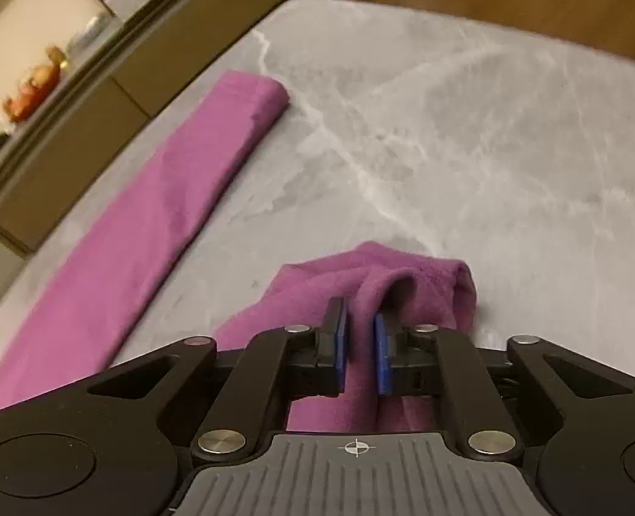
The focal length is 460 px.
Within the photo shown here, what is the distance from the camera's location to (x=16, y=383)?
0.313 metres

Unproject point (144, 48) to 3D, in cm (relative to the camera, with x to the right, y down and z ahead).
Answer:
(-53.1, -60.5, 118.9)

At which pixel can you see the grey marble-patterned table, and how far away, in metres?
(567, 162), 0.192 metres

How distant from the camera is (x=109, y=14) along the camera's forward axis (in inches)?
53.42

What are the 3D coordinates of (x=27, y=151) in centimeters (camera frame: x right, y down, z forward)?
(-90.3, -29.7, 117.2)

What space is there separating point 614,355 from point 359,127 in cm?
20.7

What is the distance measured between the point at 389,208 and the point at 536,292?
0.306 feet

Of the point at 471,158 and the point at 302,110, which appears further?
the point at 302,110

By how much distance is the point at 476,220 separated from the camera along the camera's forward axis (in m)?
0.207

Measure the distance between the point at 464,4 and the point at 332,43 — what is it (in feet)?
3.428

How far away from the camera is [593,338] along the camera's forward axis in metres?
0.151

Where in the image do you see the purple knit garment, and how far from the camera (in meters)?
(156, 211), 0.344 meters

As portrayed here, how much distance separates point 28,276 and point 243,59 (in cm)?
35.1

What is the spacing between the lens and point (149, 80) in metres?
1.247

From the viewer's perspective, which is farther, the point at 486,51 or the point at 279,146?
the point at 279,146

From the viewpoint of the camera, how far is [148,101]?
1.284m

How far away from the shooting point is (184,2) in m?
1.170

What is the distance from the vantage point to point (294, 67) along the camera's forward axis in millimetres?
368

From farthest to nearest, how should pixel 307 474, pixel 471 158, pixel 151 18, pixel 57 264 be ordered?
pixel 151 18 → pixel 57 264 → pixel 471 158 → pixel 307 474
